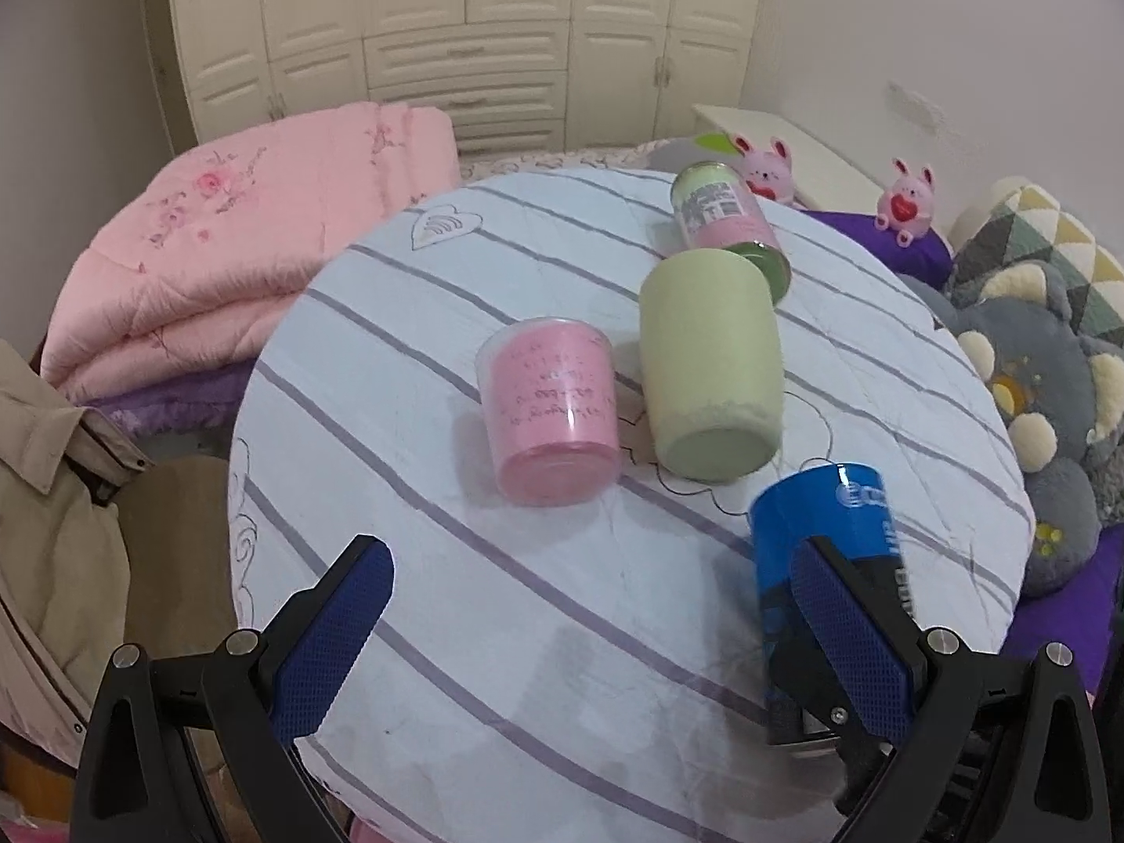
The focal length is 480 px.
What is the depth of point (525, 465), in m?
0.195
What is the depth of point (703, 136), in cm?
130.2
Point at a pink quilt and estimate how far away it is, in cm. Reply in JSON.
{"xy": [192, 275], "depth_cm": 58.1}
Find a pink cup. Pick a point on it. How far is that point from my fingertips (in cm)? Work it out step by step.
Where the fingertips would meet: pixel (588, 527), depth: about 13.1 cm
Pink cup: pixel (544, 374), depth: about 20.7 cm
Ahead = object depth - fingertip depth = 20.7 - 13.1 = 7.6 cm
Right of the fingertips: about -1.9 cm
Down from the fingertips: about -4.6 cm
Straight-line distance = sqrt(ahead^2 + right^2 + down^2) = sqrt(7.6^2 + (-1.9)^2 + (-4.6)^2) = 9.1 cm
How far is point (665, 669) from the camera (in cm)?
17.8
